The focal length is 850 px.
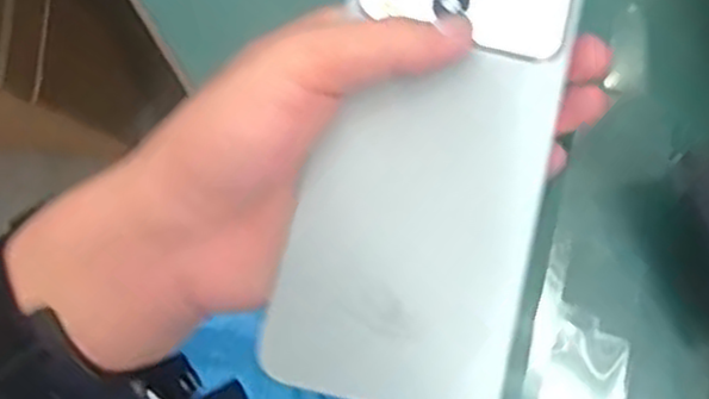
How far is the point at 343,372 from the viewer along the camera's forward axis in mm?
264

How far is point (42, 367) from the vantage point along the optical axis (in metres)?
0.255

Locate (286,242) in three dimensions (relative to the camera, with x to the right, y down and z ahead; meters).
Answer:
(-0.021, 0.013, 0.264)

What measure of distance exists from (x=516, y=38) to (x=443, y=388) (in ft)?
0.362

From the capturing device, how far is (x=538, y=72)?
0.269 metres

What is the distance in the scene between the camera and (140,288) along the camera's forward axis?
25.7cm

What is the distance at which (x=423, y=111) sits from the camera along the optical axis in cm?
26.4

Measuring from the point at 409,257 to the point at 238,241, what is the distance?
0.171 feet

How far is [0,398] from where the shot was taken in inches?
10.28

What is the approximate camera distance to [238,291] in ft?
0.872

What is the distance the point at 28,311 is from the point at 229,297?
59mm

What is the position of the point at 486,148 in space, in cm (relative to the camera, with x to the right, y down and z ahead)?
(4.2, -1.6, 26.7)

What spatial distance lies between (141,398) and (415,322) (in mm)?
91

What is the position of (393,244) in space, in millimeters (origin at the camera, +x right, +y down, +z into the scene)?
(12, 13, 265)

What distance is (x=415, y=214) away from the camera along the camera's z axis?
0.870ft

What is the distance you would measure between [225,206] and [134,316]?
0.046 m

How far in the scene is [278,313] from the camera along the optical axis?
264 millimetres

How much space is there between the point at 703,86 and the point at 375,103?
0.171 meters
